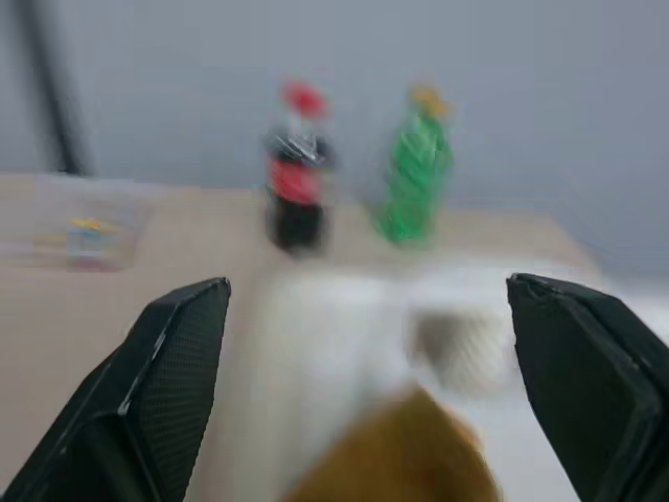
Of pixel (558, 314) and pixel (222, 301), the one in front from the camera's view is pixel (558, 314).
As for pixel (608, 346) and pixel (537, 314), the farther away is pixel (537, 314).
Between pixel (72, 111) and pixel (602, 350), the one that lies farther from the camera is pixel (72, 111).
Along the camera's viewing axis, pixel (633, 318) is 6.9 centimeters out.
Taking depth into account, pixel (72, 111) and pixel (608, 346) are 75.8 centimeters apart.
